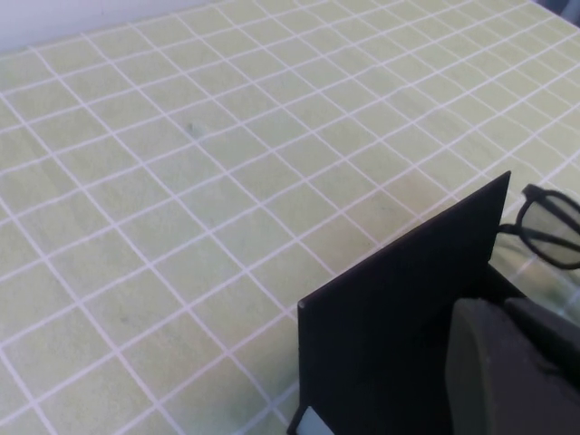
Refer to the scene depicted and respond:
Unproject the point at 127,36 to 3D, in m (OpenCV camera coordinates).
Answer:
(-0.154, -0.182, 0.534)

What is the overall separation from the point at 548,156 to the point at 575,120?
8.2 centimetres

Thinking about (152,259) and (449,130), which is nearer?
(152,259)

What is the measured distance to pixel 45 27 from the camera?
0.489m

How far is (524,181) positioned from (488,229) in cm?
16.5

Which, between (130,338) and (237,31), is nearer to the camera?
(130,338)

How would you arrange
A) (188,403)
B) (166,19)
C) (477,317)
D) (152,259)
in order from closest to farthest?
1. (477,317)
2. (188,403)
3. (152,259)
4. (166,19)

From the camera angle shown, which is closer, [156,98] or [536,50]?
[156,98]

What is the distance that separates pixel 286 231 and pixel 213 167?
0.265ft

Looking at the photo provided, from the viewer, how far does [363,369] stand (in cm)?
30.7

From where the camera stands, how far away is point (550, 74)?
0.616 meters

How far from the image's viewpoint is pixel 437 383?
31.9cm

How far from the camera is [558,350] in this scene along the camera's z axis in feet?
0.294

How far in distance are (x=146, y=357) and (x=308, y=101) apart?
0.292 meters

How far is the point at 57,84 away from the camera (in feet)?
1.545

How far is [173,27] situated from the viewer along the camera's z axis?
1.837ft

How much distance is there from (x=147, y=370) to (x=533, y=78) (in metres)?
0.519

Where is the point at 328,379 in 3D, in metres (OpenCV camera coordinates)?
(0.022, 0.080, 0.283)

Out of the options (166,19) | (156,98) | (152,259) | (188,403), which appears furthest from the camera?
(166,19)

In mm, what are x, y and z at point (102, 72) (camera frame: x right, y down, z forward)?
(-164, -137, 493)

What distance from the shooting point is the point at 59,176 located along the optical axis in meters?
0.400

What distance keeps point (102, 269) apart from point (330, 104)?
265 millimetres

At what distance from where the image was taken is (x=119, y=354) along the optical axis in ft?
1.012
